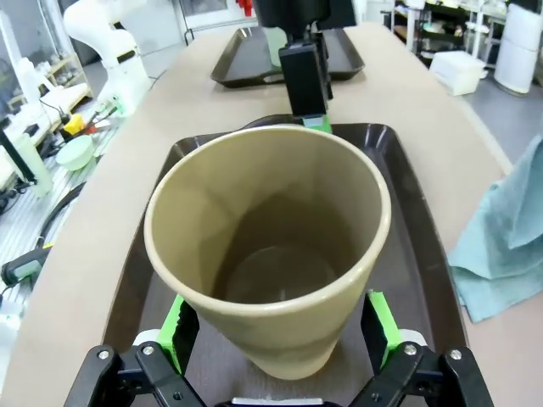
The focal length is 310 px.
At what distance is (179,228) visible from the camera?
11.9 centimetres

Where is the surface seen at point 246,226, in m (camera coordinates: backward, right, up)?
(-0.157, -0.015, -0.008)

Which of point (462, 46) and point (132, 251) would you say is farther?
point (462, 46)

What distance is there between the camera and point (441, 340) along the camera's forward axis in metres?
0.201

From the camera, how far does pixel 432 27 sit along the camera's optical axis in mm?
2205

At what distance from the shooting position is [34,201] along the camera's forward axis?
0.637 meters

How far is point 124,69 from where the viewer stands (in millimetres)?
735

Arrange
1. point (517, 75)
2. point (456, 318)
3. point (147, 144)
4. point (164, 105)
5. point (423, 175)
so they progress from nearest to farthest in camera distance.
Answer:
point (456, 318), point (423, 175), point (147, 144), point (164, 105), point (517, 75)

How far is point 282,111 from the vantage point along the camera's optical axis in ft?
1.493

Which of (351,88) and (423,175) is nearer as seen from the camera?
(423,175)

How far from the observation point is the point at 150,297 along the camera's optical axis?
0.858ft

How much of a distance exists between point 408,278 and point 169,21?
4237mm

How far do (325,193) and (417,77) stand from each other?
50.3 cm

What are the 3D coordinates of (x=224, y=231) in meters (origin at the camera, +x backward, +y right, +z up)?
(-0.148, -0.025, -0.010)

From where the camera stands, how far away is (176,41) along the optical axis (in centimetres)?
354.3

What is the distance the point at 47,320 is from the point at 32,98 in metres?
0.856

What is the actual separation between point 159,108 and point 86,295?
0.378 m

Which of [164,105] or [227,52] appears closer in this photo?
[164,105]

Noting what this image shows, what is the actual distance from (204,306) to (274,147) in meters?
0.075

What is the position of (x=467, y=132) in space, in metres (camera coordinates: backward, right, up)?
(-0.379, 0.279, 0.113)

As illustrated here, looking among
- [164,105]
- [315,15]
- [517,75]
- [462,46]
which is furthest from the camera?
[462,46]

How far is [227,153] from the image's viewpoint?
12.6 centimetres

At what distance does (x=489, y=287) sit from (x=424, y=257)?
72 mm
